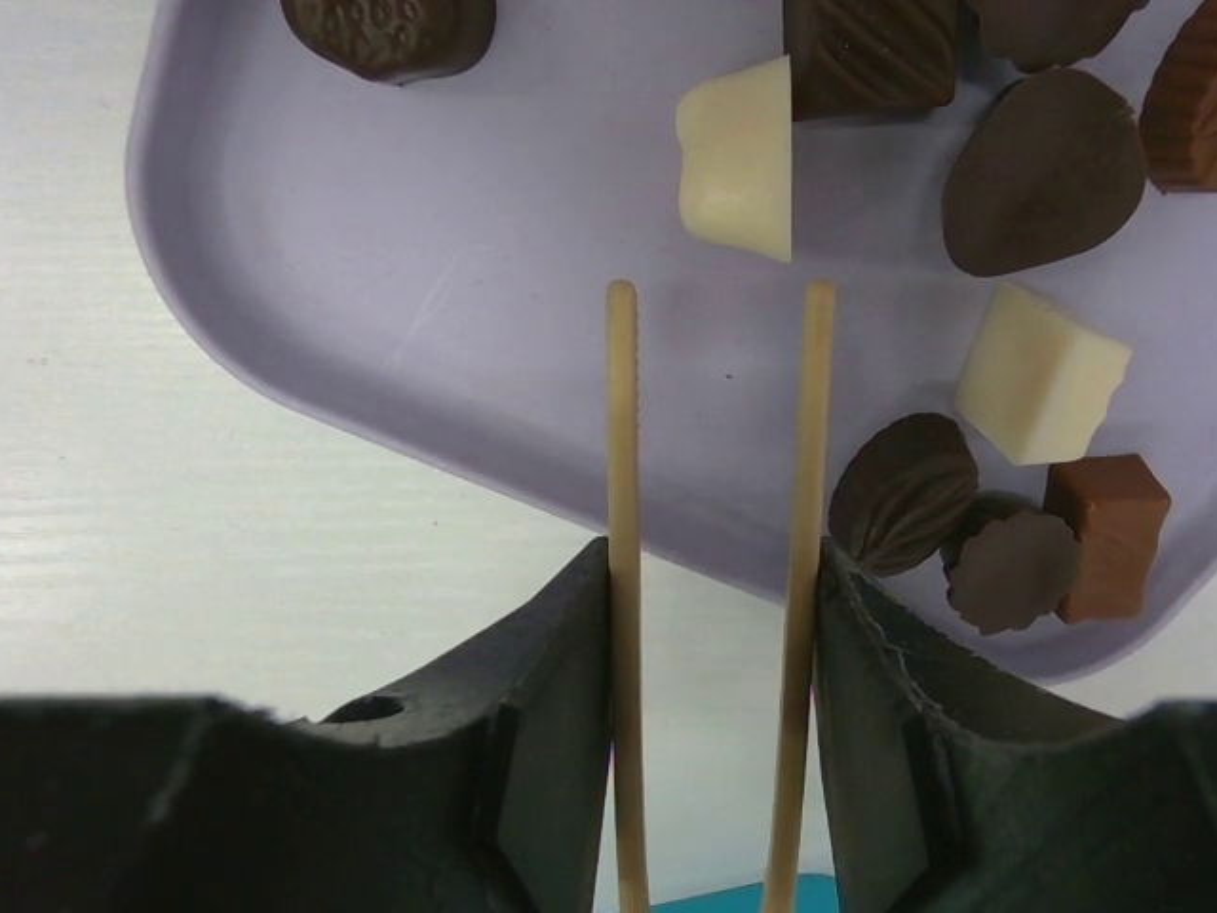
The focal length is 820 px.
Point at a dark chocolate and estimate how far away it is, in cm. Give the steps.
Location: (404, 42)
Opposite edges: (303, 41), (489, 41)
Size in pixels = 489 - 303 = 186 px
Actual size ≈ 2.6 cm
Depth = focal length * actual size / size in pixels = 820 * 2.6 / 186 = 11.5 cm
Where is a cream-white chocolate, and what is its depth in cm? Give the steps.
Location: (734, 113)
Opposite edges: (733, 74), (736, 247)
Size in pixels = sqrt((736 - 733)^2 + (247 - 74)^2) = 173 px
Actual size ≈ 2.5 cm
Depth = focal length * actual size / size in pixels = 820 * 2.5 / 173 = 11.8 cm
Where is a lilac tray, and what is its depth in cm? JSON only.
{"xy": [386, 229], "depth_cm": 14.3}
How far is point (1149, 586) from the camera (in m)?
0.192
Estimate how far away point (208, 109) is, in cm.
12.9
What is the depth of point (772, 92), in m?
0.118
